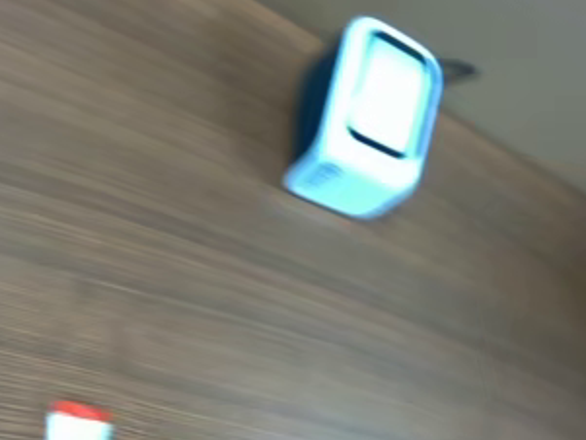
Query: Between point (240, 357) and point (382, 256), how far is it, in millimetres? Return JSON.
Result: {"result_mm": 168}
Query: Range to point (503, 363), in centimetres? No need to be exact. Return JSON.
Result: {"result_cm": 58}
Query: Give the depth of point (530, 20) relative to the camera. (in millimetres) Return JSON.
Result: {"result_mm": 551}
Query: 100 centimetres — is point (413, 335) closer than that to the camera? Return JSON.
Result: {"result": true}
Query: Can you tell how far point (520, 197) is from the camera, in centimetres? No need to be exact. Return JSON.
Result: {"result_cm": 68}
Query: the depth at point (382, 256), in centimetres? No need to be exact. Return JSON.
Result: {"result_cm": 53}
